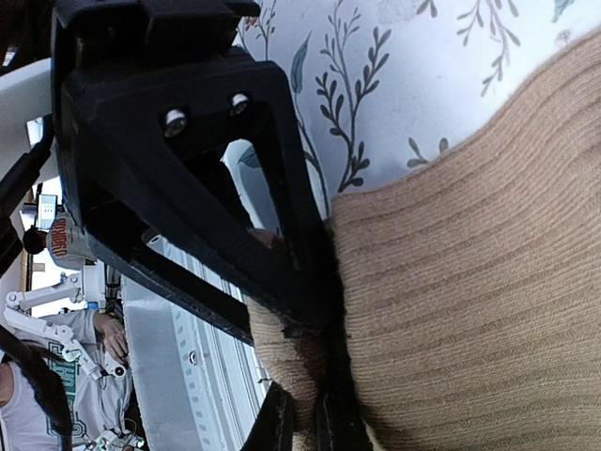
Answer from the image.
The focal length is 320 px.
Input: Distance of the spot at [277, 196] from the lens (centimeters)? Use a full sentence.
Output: The distance from the camera to the spot at [277, 196] is 9.4 cm.
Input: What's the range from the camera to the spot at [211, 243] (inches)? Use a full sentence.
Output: Looking through the camera, the spot at [211, 243] is about 2.7 in away.
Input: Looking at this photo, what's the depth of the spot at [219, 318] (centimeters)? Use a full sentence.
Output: The z-distance from the camera to the spot at [219, 318] is 10.1 cm.
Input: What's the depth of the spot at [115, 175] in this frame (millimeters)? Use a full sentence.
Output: The spot at [115, 175] lies at roughly 63 mm from the camera.
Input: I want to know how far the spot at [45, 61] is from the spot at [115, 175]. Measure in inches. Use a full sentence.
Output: The vector from the spot at [45, 61] to the spot at [115, 175] has a length of 3.1 in.
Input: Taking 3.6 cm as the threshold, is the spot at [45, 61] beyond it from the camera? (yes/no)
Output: yes
